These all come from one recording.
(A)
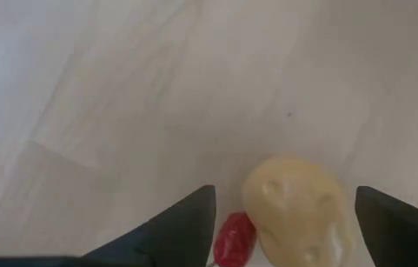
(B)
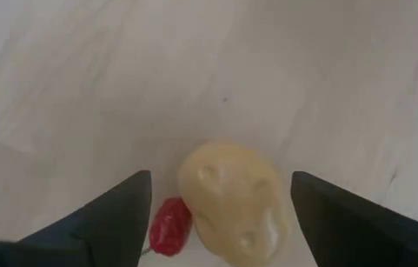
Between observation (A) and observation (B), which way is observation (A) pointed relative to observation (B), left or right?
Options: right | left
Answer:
left
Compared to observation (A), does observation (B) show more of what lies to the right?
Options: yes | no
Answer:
yes
